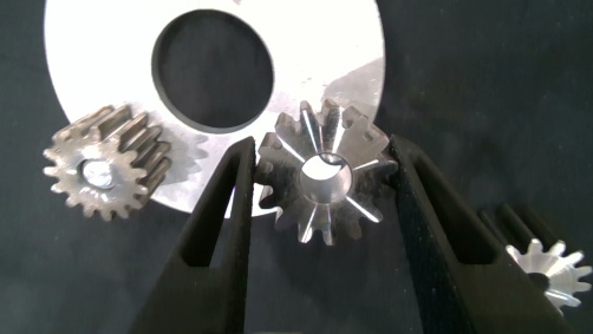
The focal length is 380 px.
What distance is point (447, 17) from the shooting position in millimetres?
146

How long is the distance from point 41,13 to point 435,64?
160 millimetres

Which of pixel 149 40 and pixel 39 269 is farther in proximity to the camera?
pixel 39 269

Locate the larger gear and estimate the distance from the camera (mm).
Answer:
(321, 178), 107 mm

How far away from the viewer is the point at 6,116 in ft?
0.563

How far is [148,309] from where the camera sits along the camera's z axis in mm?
68

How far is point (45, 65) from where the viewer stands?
161mm

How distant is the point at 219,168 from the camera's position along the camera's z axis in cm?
10.4

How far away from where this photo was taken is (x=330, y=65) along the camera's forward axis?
15.0 centimetres

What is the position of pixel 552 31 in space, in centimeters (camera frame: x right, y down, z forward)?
(9.7, -5.2, 14.8)

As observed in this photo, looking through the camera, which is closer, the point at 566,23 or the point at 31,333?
the point at 566,23

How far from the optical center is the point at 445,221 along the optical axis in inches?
3.75

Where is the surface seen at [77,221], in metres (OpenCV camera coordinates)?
(-0.114, 0.028, 0.196)

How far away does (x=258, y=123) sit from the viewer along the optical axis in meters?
0.161

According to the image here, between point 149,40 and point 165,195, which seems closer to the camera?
point 149,40

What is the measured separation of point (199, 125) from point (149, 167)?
2.9 cm

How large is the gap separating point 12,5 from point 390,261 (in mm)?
204
